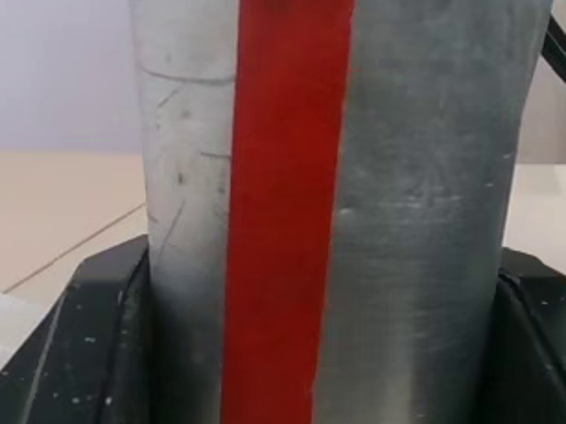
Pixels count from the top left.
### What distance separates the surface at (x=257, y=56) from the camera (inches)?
2.5 inches.

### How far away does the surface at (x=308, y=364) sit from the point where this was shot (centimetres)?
Somewhere near 7.3 centimetres.

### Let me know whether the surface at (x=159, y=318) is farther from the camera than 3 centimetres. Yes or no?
Yes

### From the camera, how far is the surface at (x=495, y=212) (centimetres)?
I'd estimate 7.5 centimetres.

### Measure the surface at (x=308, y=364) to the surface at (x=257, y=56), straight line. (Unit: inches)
It comes to 1.2 inches.

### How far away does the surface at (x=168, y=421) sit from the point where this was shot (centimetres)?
I'd estimate 8.5 centimetres.

